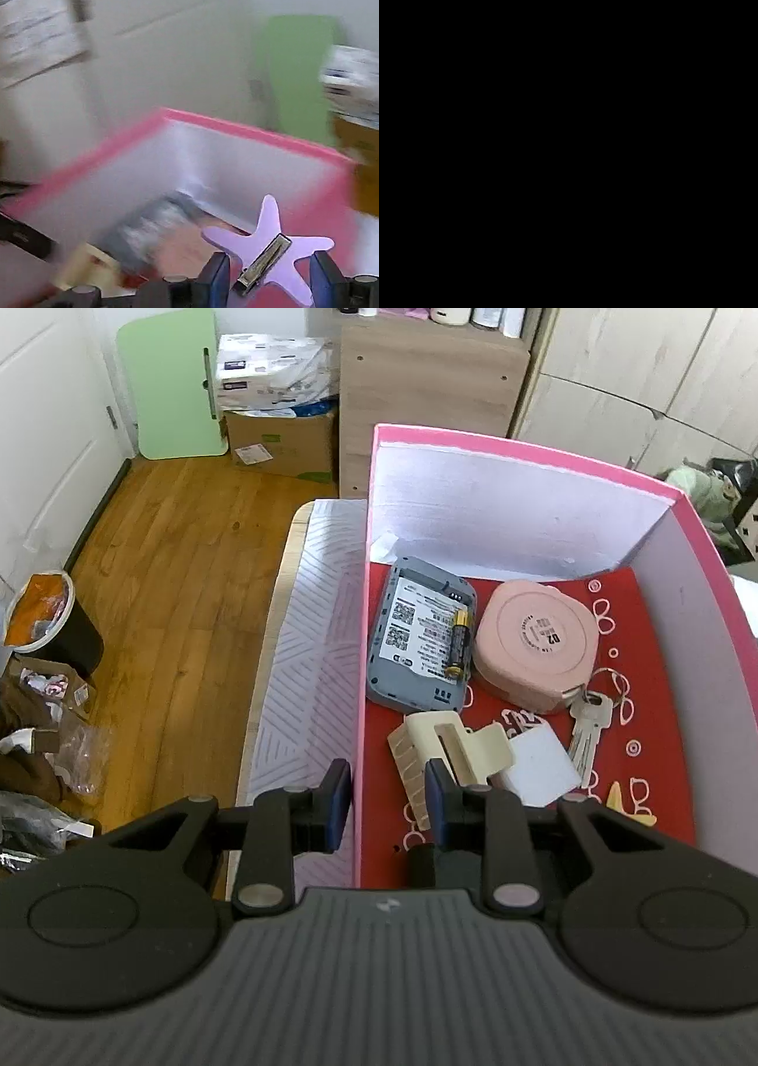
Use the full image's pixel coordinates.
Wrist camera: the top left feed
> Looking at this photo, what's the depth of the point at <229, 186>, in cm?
Depth: 37.6 cm.
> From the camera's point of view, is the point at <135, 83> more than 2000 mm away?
No.
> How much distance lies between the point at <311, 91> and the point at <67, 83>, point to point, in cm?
~97.1 cm
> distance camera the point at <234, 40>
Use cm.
171.2 cm.
